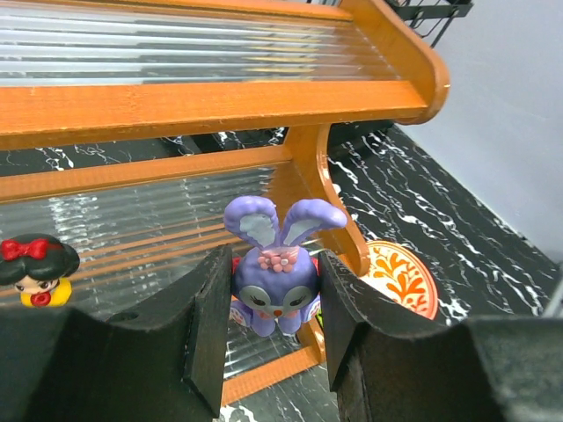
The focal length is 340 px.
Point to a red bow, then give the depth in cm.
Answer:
(12,250), 16.3 cm

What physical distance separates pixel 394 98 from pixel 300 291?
4.61 inches

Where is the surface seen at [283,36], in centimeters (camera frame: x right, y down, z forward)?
(0.1, -10.1, 19.4)

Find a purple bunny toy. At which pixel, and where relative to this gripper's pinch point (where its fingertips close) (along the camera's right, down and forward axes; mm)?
(274,280), offset (-1, 5, -23)

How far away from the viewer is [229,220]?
10.7cm

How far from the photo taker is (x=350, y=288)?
0.098m

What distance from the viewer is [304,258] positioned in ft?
0.429

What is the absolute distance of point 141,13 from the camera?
0.543ft

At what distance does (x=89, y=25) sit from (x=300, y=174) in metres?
0.204

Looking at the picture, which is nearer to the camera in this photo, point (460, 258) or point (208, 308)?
point (208, 308)

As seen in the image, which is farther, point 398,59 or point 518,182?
point 518,182

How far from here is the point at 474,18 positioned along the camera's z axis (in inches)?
23.41

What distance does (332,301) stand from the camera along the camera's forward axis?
8.8 centimetres

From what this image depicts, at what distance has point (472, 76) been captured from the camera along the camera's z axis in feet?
2.073

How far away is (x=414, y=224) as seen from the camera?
55.4 centimetres

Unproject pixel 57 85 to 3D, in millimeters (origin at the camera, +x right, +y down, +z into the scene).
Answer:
(-83, -47, 125)

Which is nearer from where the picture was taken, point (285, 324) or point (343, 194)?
point (285, 324)

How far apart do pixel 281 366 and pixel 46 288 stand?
23.5 cm

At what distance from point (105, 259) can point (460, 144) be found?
2.219 ft
